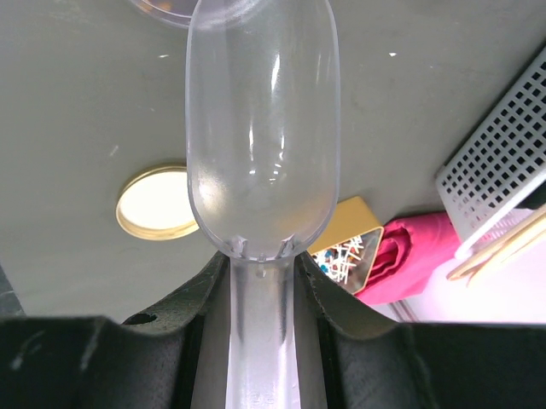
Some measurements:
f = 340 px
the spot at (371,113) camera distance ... 0.31m
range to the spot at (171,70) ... 0.21m
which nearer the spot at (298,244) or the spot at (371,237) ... the spot at (298,244)
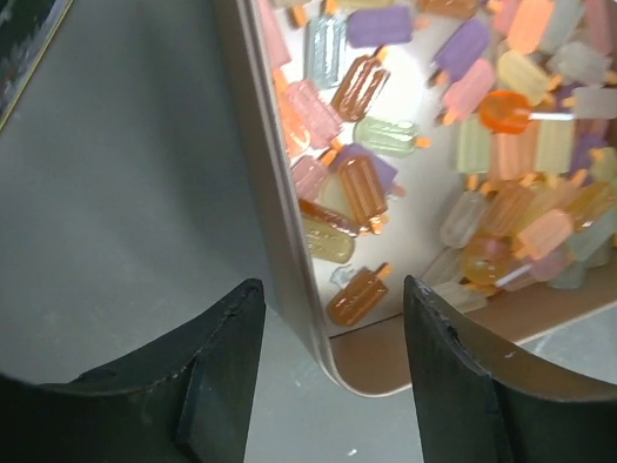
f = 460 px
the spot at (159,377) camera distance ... 0.07m
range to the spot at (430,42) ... 0.20m
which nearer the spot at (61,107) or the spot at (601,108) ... the spot at (61,107)
